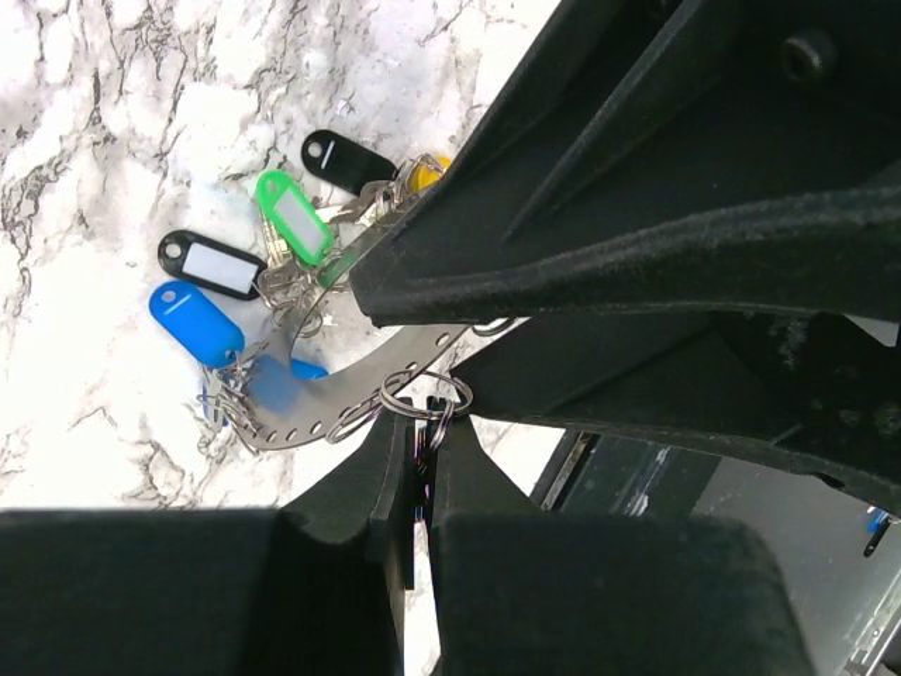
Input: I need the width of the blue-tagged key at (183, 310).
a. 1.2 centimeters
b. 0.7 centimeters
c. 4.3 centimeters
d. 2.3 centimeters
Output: d.
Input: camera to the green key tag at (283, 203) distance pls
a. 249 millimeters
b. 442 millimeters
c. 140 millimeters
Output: a.
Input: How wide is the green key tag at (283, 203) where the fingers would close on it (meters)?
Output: 0.019 meters.
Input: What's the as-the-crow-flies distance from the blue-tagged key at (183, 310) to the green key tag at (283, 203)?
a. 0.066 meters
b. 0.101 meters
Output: a.
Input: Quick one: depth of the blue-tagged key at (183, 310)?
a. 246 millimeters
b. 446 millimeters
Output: a.
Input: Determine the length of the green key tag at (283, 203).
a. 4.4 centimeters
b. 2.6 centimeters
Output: a.
